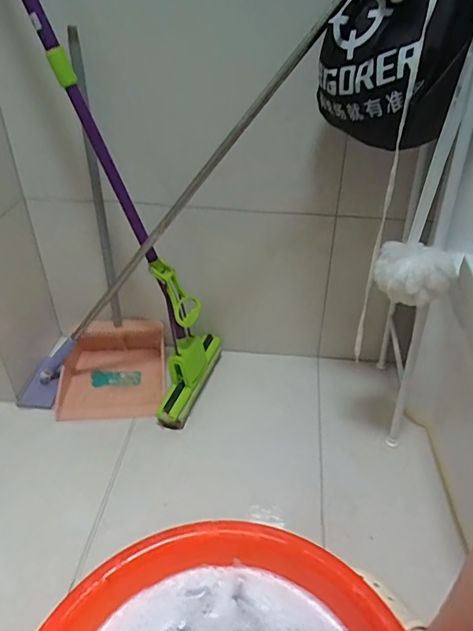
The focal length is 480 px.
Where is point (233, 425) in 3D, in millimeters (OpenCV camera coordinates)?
(-7, 240, 1064)

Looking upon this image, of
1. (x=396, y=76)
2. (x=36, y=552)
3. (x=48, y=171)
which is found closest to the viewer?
(x=396, y=76)

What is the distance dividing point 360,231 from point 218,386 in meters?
0.49

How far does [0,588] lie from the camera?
81.9 centimetres

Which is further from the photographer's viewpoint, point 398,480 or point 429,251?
point 398,480

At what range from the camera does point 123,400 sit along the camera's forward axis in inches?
45.74

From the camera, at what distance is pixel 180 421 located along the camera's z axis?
106.7 centimetres

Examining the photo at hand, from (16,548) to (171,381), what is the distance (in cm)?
42.4

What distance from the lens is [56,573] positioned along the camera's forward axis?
83.5 cm

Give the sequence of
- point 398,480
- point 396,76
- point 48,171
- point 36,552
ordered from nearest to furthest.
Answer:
point 396,76 → point 36,552 → point 398,480 → point 48,171

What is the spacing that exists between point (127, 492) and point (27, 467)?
22.9cm

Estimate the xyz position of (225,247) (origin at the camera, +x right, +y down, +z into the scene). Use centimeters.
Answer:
(-2.7, -16.7, 118.0)

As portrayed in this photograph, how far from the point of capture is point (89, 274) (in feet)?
4.22

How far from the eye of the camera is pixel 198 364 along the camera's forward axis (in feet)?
3.75

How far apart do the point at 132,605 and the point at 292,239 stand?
78.3 cm

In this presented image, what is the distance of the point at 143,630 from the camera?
631mm

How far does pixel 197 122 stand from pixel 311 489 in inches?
34.02

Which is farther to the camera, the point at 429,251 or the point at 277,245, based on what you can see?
the point at 277,245

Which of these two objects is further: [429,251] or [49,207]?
[49,207]

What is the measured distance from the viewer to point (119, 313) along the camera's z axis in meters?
1.27

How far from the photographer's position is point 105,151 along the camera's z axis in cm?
91.2

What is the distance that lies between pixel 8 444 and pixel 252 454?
20.60 inches

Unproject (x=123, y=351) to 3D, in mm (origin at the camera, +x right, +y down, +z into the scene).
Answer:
(-298, 94, 1283)
